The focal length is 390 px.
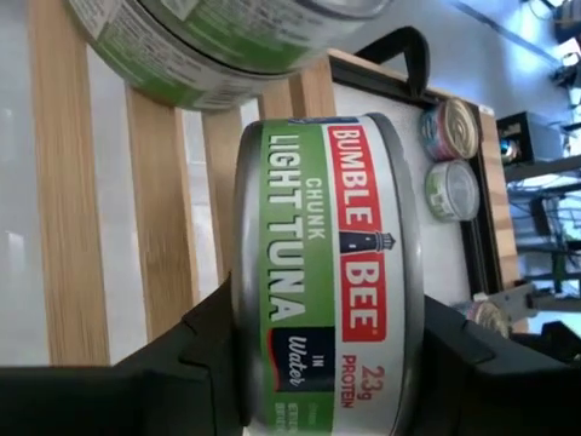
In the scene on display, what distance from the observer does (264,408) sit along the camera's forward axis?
73mm

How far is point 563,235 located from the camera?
103.76 inches

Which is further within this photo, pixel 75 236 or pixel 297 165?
pixel 75 236

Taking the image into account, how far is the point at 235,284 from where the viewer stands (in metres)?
0.073

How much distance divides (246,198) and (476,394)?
0.162ft

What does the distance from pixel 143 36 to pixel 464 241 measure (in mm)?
589

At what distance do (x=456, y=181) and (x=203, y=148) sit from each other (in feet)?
1.610

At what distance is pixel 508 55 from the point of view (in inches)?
124.54

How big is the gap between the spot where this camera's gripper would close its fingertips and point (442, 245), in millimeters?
495

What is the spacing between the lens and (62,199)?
0.103 meters

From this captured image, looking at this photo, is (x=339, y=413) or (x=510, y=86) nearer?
(x=339, y=413)

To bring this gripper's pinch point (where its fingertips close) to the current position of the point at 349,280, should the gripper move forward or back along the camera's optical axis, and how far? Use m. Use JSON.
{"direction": "back", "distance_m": 0.040}

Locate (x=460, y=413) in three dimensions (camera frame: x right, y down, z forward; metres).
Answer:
(0.026, 0.030, 0.061)

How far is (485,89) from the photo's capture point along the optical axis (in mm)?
2794

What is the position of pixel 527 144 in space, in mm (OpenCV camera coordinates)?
(1113, -345, 1892)

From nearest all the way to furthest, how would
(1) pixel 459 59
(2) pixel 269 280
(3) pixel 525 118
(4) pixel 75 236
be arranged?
(2) pixel 269 280
(4) pixel 75 236
(3) pixel 525 118
(1) pixel 459 59

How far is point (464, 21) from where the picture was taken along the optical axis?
9.064ft

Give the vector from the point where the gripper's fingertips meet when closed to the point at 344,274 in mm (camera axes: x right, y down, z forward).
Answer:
(5, -10, -40)

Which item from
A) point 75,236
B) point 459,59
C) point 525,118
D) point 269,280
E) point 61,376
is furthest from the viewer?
point 459,59

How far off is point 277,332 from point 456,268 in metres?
0.560

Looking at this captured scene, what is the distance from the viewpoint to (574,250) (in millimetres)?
2621

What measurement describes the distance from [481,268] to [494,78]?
111.32 inches

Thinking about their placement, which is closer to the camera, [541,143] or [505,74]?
[541,143]

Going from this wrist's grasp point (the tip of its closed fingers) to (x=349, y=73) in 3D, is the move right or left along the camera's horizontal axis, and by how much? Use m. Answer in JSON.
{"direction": "right", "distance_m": 0.063}

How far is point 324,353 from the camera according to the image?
0.070 meters

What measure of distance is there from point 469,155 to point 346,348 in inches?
22.13

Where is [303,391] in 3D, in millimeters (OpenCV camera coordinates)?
(2, 32, 72)
